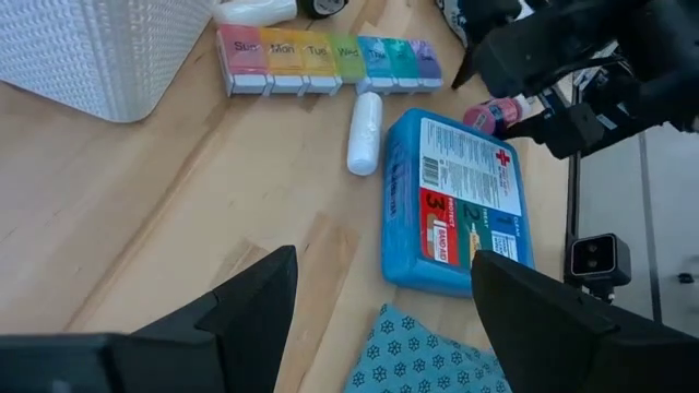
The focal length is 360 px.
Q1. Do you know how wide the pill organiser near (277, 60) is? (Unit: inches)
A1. 2.2 inches

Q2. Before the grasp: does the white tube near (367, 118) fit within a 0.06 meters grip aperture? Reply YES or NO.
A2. YES

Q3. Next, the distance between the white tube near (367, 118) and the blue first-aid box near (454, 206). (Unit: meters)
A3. 0.108 meters

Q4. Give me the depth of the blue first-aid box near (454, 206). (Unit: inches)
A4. 11.5 inches

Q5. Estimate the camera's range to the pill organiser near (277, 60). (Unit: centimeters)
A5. 29.2 centimeters

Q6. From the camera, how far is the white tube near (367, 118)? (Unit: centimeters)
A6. 31.5 centimeters

